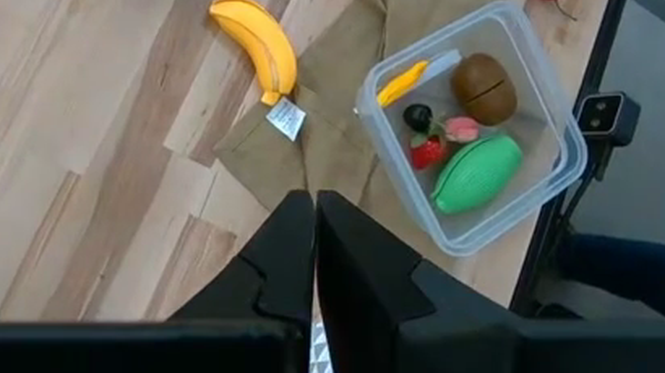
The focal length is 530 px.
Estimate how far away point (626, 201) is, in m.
1.701
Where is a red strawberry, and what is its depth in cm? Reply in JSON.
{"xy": [427, 146], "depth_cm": 46.0}
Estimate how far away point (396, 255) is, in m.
0.075
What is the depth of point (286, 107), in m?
0.454
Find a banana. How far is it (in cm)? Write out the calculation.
Location: (247, 23)
Opposite edges: (247, 51), (283, 29)
Size in pixels = sqrt((283 - 247)^2 + (51 - 29)^2) = 42 px
Actual size: about 3.5 cm
Distance = focal length * actual size / size in pixels = 530 * 3.5 / 42 = 44.2 cm
